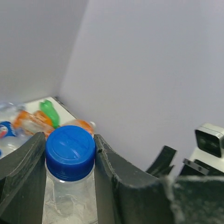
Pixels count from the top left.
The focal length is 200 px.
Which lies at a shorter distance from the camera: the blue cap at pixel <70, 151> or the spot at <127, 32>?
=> blue cap at pixel <70, 151>
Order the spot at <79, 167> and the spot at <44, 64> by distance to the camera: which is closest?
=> spot at <79, 167>
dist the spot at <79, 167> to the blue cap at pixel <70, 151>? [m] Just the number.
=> 0.010
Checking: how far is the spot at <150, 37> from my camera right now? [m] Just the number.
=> 0.756
